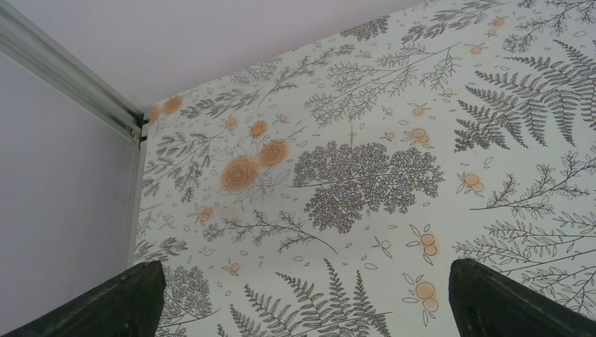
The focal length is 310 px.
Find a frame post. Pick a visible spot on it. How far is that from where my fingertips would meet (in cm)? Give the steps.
Where the fingertips would meet: at (305, 277), depth ≈ 9.5 cm
Frame post: at (133, 123), depth ≈ 42.6 cm
Forward = object depth − fingertip depth = 42.6 − 9.5 = 33.1 cm
Right of the fingertips ≈ -23.5 cm
Down from the fingertips ≈ -9.7 cm
Straight-line distance = √(forward² + right² + down²) = √(33.1² + (-23.5)² + (-9.7)²) = 41.7 cm
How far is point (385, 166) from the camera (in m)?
0.267
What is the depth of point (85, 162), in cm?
35.7
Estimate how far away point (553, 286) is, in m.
0.195
